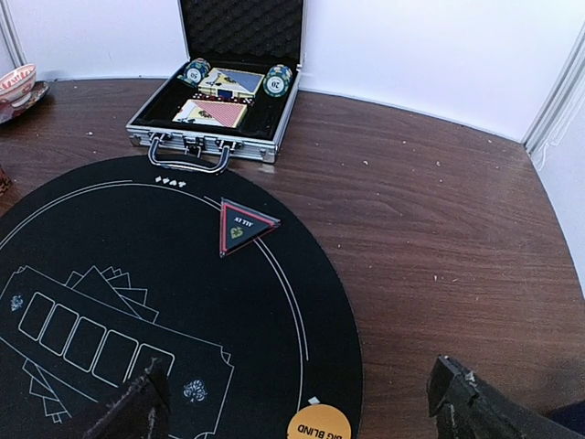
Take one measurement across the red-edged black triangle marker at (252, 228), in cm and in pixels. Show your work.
Physical span: about 5.5 cm
Endpoints: (220, 228), (275, 228)
Span in pixels = 275 - 220 = 55 px
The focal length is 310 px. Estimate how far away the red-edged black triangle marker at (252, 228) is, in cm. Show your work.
Distance = focal length * physical span / span in pixels = 310 * 5.5 / 55 = 31.0 cm
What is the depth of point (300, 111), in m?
0.45
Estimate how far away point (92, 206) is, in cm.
31.0
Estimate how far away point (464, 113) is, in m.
0.49
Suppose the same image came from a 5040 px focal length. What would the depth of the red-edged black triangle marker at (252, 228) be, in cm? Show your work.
Distance = focal length * physical span / span in pixels = 5040 * 5.5 / 55 = 504.0 cm
